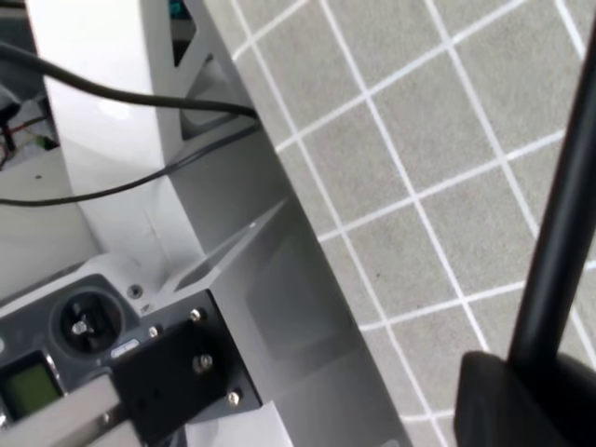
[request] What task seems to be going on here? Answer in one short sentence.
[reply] No clear task can be made out from this photo.
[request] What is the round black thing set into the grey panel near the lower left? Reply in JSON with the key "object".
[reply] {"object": "knob or dial"}
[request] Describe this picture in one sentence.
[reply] A tilted, close-up view shows grey tiles with pale lines beside grey and white equipment with cables, a dial and a small screen, with a black rod in the foreground.
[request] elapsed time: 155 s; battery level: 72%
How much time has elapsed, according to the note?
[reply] 155 seconds
[request] Need depth of point (20, 206) from the camera. Give it in m.
[reply] Maybe 0.466 m.
[request] Of point (203, 416) and point (155, 251), which is a longer way from the camera?
[reply] Point (155, 251) is the farther one.
[request] Which is more close to camera, point (70, 60) or point (570, 277)?
[reply] Point (570, 277) is the nearer one.
[request] For point (328, 125) and the small green display seen at (27, 386), whose distance to the camera is larger?
[reply] The small green display seen at (27, 386) is the more distant one.
